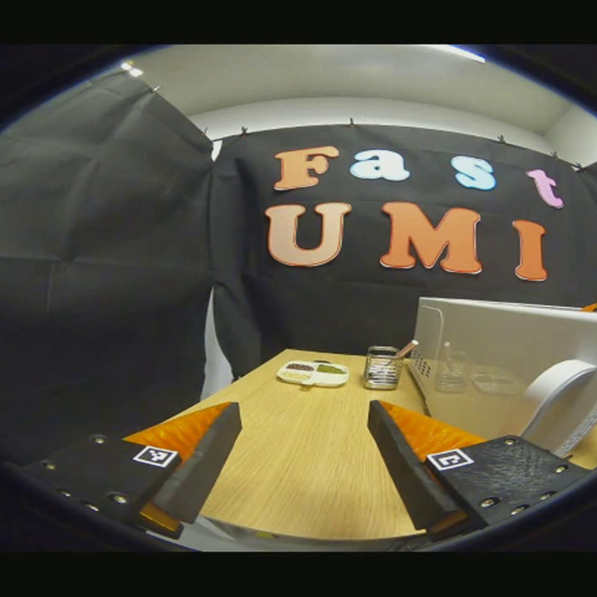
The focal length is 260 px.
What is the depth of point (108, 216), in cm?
60.8
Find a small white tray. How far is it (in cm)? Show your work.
Location: (308, 378)
Endpoints: (278, 371), (348, 376)
Span in the image = √((348 − 278)² + (376 − 371)²) = 70 px
Real span ≈ 16.9 cm
Depth = focal length × real span / span in the image = 260 × 16.9 / 70 = 62.8 cm
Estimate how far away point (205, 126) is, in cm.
125.2
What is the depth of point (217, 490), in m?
0.207
